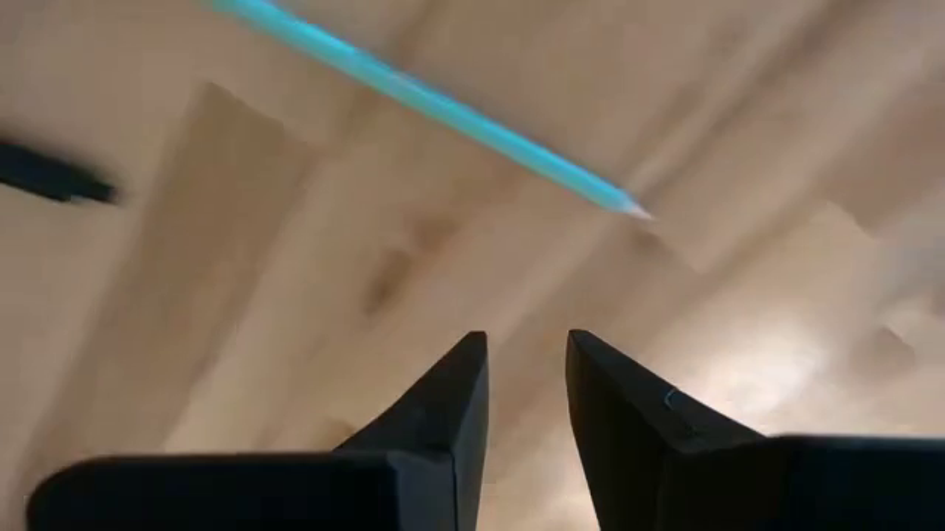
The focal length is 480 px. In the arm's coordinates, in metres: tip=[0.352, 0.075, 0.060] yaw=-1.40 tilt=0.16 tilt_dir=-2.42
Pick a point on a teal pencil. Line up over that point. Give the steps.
Teal pencil: pixel (428, 102)
Going straight down, the gripper lands at: (492, 225)
Error right in the picture ≈ -0.020 m
Error up in the picture ≈ 0.044 m
Picture right, in the arm's axes = (cos(yaw), sin(yaw)) = (cos(-1.40), sin(-1.40)) = (0.170, -0.985)
Picture up, in the arm's axes = (-sin(yaw), cos(yaw)) = (0.985, 0.170)
Move = error right × picture right + error up × picture up = -0.020 × (0.170, -0.985) + 0.044 × (0.985, 0.170) = (0.040, 0.027) m
Goal = tip + move = (0.352, 0.075) + (0.040, 0.027) = (0.392, 0.102) m
Distance to move = √(0.040² + 0.027²) = 0.048 m
Lined up already (within 0.02 m)? 0.048 ≥ 0.02, so no
